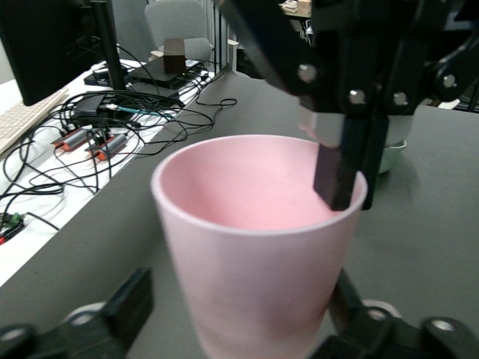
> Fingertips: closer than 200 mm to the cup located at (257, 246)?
yes
